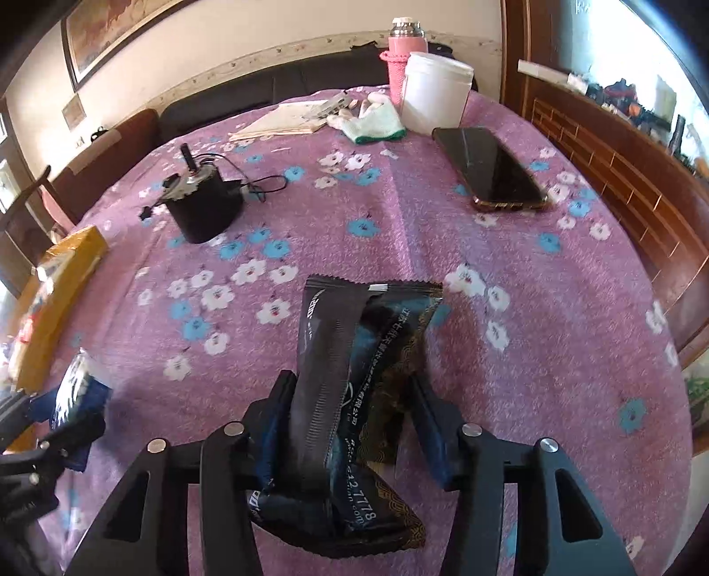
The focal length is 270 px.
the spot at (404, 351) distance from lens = 0.103 m
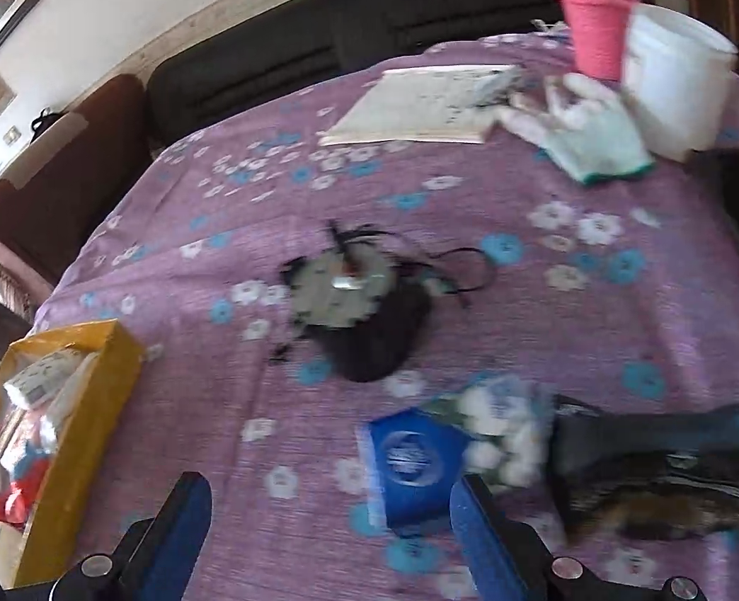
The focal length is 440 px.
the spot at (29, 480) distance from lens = 0.221 m
